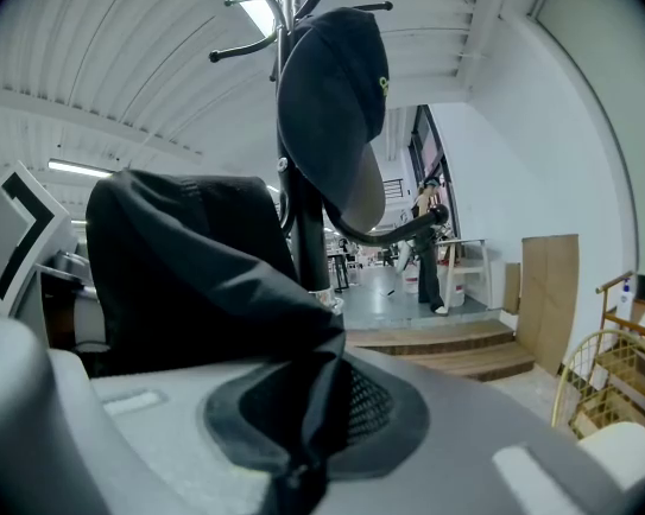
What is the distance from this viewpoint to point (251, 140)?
2.286 metres

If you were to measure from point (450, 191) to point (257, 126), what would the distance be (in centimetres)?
349.6

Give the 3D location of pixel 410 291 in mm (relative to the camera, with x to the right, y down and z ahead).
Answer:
(1358, 527, 2591)

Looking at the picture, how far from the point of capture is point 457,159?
6.623ft

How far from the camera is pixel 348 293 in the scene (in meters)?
3.178

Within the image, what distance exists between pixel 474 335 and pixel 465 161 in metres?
2.158

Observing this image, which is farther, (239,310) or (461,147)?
(461,147)

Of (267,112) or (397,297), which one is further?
(397,297)

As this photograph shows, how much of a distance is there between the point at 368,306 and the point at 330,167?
244.7 centimetres

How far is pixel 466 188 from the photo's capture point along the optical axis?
1992 millimetres

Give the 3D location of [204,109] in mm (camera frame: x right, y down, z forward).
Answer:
(-1386, -1737, 1510)

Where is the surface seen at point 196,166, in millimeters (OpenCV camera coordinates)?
(-2058, -1479, 2382)

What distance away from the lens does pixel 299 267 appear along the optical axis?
150mm

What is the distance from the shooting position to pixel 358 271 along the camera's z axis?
395.0 centimetres

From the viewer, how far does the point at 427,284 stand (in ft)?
6.002

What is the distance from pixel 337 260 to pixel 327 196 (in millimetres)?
3443

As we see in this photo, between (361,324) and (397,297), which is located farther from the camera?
(397,297)

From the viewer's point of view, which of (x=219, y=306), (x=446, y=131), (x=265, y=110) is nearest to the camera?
(x=219, y=306)

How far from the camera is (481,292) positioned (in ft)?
5.280

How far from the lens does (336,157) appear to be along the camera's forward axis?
11.2cm

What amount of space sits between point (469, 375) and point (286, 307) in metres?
1.559

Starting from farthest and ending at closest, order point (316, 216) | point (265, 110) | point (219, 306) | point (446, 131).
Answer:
point (446, 131) > point (265, 110) > point (316, 216) > point (219, 306)

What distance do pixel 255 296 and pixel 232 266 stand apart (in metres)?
0.022
